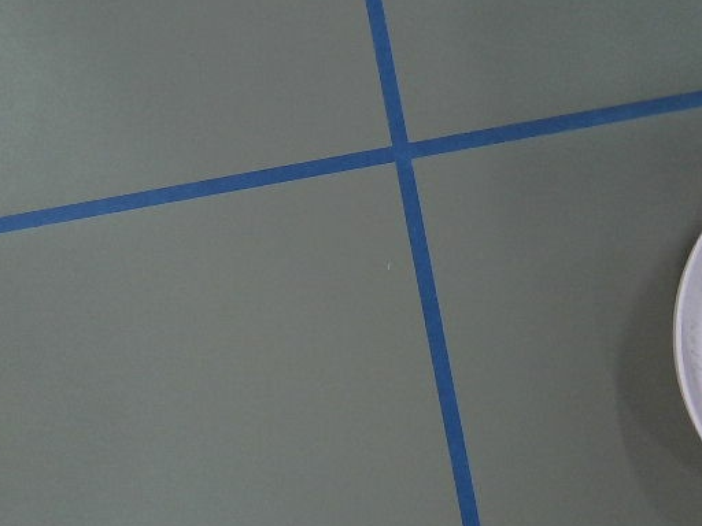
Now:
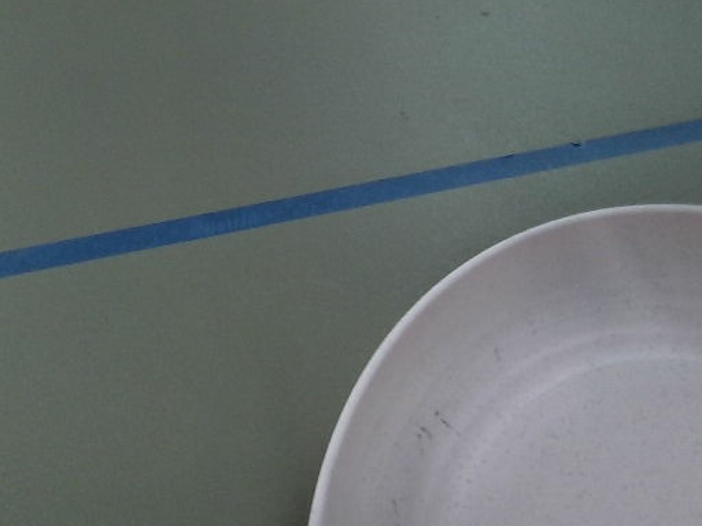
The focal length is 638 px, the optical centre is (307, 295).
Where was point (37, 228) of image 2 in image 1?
[499, 112]
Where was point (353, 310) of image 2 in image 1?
[681, 174]
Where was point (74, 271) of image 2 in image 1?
[523, 141]
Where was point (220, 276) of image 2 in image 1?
[606, 148]
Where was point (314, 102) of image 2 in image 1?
[667, 25]
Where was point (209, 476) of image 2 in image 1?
[601, 259]
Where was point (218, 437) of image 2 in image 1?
[605, 240]
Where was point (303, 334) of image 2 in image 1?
[652, 187]
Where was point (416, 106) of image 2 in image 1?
out of view
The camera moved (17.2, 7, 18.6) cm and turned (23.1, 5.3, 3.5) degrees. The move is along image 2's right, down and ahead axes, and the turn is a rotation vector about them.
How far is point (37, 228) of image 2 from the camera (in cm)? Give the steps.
Same point in image 1: (499, 112)
Lens distortion: small
With the camera's turn undone = (499, 112) rotated by (-23.1, -5.3, -3.5) degrees = (427, 367)
Disparity in x = 427 - 37 = 390 px
Pixels from centre = 427 - 307 = 120 px
Depth = (focal length * move right - pixels from centre * move ahead) / disparity = (638 * 17.2 - 120 * 18.6) / 390 = (10973.6 - 2232) / 390 = 8741.6 / 390 = 22.4 cm
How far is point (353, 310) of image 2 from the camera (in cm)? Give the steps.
Same point in image 1: (681, 174)
Lens distortion: small
With the camera's turn undone = (681, 174) rotated by (-23.1, -5.3, -3.5) degrees = (605, 414)
Disparity in x = 605 - 353 = 252 px
Pixels from centre = 605 - 307 = 298 px
Depth = (focal length * move right - pixels from centre * move ahead) / disparity = (638 * 17.2 - 298 * 18.6) / 252 = (10973.6 - 5542.8) / 252 = 5430.8 / 252 = 21.6 cm
